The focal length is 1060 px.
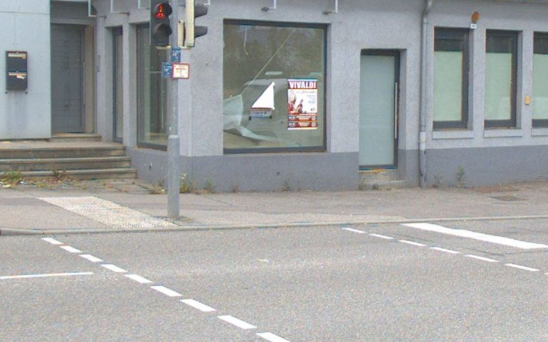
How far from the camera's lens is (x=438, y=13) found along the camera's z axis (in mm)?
19850

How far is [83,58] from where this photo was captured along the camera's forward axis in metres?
21.7

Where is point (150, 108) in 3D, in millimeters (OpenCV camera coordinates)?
(-2526, -1235, 22192)

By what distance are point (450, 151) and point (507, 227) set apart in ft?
16.0

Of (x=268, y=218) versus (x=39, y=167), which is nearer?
(x=268, y=218)

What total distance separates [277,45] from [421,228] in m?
7.18

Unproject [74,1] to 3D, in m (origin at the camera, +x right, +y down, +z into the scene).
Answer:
(-3.82, -3.12, 20.88)

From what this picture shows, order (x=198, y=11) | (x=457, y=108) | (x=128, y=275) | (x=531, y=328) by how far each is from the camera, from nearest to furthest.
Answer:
(x=531, y=328)
(x=128, y=275)
(x=198, y=11)
(x=457, y=108)

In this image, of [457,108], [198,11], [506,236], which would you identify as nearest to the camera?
[506,236]

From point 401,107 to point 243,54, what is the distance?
13.7ft

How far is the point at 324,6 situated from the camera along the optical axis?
61.2ft

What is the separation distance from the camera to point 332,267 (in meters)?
10.9

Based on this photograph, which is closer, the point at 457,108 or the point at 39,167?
the point at 39,167

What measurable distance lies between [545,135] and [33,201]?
1054 centimetres

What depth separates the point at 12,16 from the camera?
66.5ft

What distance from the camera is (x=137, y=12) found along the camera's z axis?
1961cm

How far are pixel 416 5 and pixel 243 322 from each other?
12274 millimetres

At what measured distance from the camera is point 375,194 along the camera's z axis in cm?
1872

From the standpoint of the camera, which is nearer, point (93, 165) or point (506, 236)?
point (506, 236)

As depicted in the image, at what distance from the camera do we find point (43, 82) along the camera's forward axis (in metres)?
20.6

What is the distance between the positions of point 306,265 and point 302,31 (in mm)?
10027

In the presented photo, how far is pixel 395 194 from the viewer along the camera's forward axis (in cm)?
1881

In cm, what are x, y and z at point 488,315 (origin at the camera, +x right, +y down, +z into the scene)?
(177, 115, 871)
